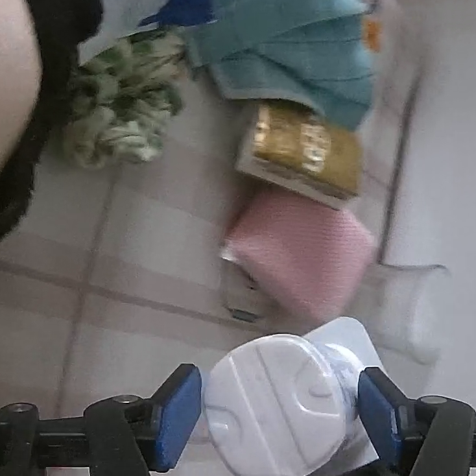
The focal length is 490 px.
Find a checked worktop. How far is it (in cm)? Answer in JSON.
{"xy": [124, 305], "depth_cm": 24.3}
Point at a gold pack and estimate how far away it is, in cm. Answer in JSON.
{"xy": [306, 146], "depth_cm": 27.1}
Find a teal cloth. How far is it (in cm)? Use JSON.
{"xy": [280, 26], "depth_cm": 24.7}
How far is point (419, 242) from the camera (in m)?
0.419
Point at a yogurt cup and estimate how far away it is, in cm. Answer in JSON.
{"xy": [280, 425], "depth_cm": 11.7}
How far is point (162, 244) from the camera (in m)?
0.258
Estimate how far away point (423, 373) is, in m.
0.386
